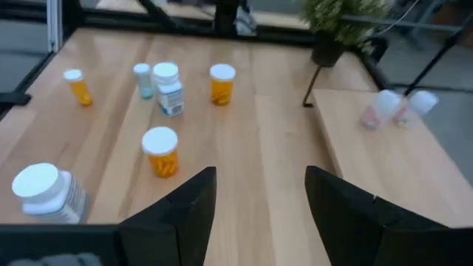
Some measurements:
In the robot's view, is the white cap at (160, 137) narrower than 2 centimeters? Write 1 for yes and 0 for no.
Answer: 0
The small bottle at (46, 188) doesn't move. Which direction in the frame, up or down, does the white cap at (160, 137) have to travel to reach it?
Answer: down
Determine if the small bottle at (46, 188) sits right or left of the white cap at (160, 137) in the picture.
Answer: left
